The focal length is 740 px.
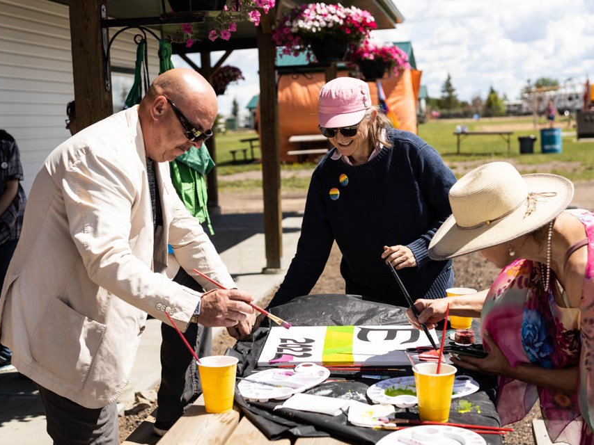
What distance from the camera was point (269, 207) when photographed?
9.07m

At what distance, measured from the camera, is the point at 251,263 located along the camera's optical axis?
9.79 meters

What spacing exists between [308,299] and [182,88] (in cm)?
120

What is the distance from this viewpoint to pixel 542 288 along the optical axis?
2.49 m

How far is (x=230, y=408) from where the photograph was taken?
234cm

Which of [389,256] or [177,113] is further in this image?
[389,256]

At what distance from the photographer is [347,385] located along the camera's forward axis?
8.07 ft

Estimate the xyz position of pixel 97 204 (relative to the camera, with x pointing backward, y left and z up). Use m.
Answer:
(-2.38, 0.64, 0.06)

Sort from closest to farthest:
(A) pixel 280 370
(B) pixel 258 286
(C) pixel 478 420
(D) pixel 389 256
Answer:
1. (C) pixel 478 420
2. (A) pixel 280 370
3. (D) pixel 389 256
4. (B) pixel 258 286

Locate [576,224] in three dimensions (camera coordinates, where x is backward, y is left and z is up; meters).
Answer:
(-2.34, -0.88, -0.01)

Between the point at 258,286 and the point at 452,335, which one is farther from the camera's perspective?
the point at 258,286

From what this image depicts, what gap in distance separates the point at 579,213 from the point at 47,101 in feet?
26.0

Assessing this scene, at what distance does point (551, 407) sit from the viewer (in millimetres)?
2465

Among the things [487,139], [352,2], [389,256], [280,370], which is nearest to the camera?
[280,370]

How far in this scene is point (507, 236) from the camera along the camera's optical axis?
2.29m

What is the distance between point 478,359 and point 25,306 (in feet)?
5.14

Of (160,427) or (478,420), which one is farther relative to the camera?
(160,427)

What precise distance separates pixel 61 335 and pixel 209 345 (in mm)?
1991

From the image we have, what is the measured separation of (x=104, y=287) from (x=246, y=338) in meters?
0.78

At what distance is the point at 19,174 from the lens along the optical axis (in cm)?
585

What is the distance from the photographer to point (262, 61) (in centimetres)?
885

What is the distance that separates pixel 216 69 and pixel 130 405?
8128mm

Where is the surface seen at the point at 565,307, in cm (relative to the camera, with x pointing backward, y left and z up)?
(-236, -85, -27)
